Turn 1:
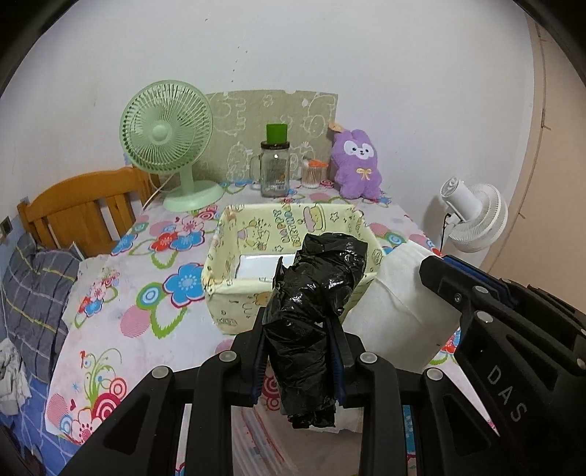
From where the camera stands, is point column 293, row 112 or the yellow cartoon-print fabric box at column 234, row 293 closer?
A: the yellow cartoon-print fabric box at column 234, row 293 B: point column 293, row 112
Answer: A
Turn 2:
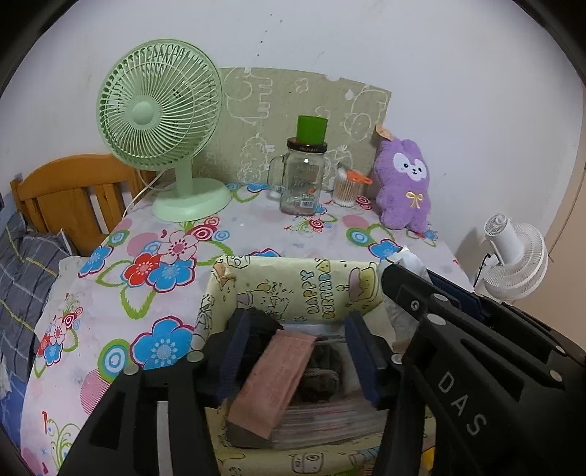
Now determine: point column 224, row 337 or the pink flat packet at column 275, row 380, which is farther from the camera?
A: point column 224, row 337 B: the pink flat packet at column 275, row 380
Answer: B
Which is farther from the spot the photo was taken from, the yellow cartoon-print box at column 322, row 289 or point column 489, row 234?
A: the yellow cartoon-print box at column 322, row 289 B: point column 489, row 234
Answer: B
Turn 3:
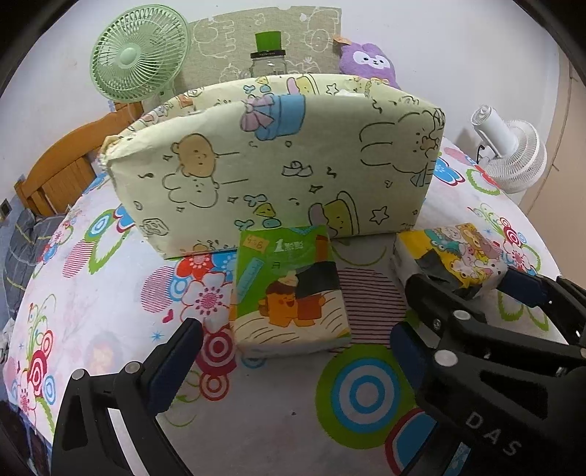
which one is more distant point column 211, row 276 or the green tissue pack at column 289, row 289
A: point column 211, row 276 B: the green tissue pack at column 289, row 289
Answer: A
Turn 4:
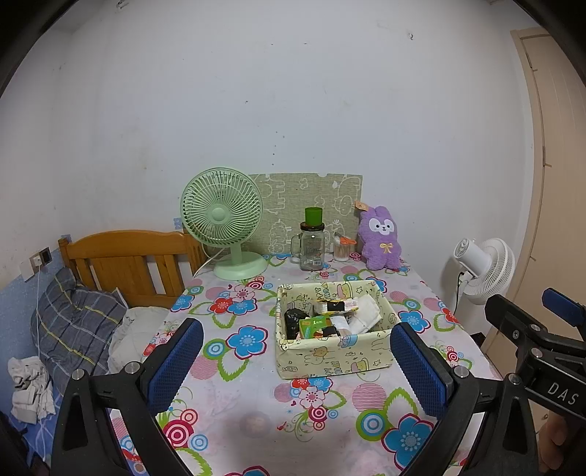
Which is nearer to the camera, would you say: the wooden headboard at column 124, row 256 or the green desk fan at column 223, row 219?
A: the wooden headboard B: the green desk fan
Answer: B
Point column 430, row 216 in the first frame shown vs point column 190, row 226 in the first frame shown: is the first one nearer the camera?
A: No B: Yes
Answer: A
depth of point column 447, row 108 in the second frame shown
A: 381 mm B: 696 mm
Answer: A
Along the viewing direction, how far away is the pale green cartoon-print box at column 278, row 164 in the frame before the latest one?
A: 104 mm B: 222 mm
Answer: A
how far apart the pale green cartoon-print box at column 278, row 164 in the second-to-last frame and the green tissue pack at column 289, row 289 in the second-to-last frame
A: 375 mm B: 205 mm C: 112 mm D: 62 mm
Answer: D
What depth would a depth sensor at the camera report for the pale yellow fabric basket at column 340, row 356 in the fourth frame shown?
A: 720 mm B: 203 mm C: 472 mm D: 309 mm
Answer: D
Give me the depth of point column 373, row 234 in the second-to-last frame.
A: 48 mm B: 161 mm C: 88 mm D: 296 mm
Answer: B
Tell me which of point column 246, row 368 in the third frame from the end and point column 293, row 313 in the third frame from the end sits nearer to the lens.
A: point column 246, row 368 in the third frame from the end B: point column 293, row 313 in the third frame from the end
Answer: A
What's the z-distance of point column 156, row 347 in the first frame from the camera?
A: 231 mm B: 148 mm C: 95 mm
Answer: A
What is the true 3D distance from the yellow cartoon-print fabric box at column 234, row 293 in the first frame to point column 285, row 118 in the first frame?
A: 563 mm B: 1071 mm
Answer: A
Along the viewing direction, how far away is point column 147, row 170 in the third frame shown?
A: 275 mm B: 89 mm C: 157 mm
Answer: B
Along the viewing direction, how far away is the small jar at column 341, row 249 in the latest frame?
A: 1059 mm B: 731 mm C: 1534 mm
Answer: B
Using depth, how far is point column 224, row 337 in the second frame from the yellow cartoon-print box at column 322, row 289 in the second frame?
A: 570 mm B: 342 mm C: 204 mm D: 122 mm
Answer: D
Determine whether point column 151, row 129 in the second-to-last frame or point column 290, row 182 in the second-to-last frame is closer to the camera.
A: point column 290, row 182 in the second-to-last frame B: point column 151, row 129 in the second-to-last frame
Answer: B
